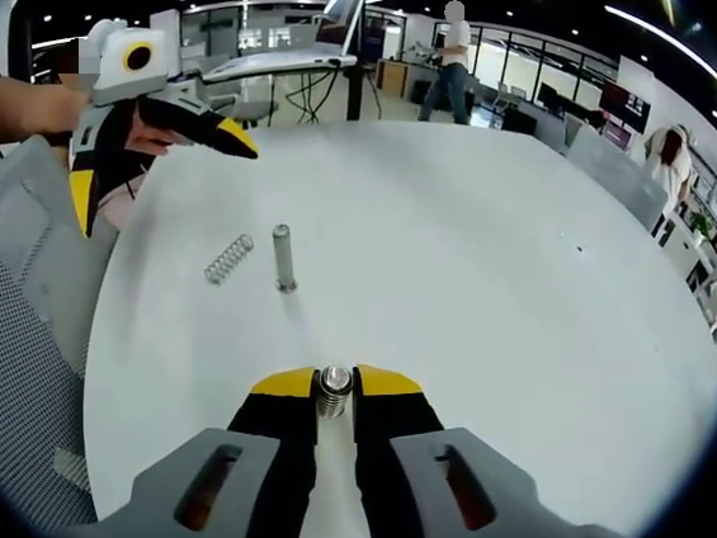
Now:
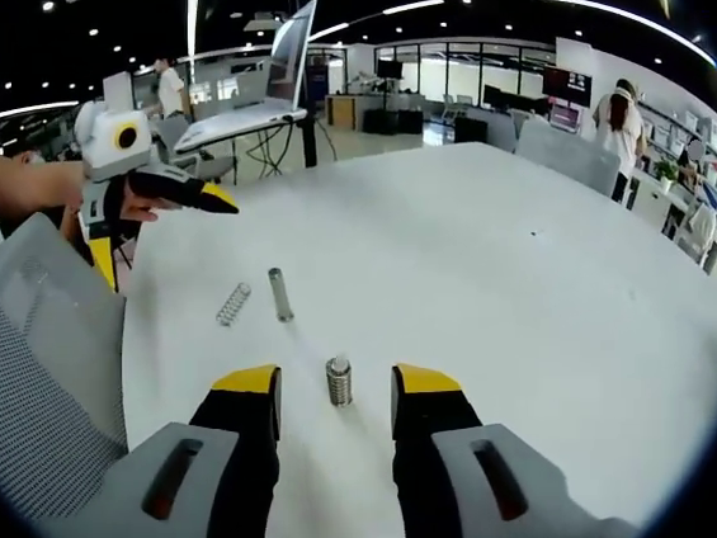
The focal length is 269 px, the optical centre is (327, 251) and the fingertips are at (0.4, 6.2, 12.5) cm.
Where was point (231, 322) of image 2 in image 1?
[222, 280]
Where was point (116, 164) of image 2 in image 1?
[123, 87]
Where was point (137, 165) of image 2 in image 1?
[149, 90]
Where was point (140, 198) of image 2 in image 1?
[149, 128]
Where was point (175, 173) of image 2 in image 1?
[191, 103]
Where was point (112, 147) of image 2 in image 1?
[120, 67]
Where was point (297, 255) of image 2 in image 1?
[313, 212]
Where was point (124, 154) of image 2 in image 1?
[134, 76]
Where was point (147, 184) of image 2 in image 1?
[159, 113]
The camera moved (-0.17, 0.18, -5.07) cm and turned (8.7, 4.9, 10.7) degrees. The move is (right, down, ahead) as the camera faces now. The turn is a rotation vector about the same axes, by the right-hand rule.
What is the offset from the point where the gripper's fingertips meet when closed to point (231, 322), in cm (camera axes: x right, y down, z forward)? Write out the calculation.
Same point in image 1: (222, 280)
Lens distortion: too large to triangulate
Depth ≈ 25.5 cm
Right of the camera ≈ -9.8 cm
Down from the camera ≈ 7.3 cm
From the fingertips = (right, down, depth) − fingertips = (-9.8, 7.3, 25.5) − (0.4, 6.2, 12.5) = (-10.2, 1.1, 13.0) cm
Would the fingertips close on that exact spot? no
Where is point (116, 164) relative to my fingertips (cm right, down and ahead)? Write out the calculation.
Same point in image 1: (123, 87)
Lens distortion: too large to triangulate
Depth ≈ 18.2 cm
Right of the camera ≈ -19.6 cm
Down from the camera ≈ -8.1 cm
From the fingertips = (right, down, depth) − fingertips = (-19.6, -8.1, 18.2) − (0.4, 6.2, 12.5) = (-20.0, -14.3, 5.7) cm
Would the fingertips close on that exact spot? no
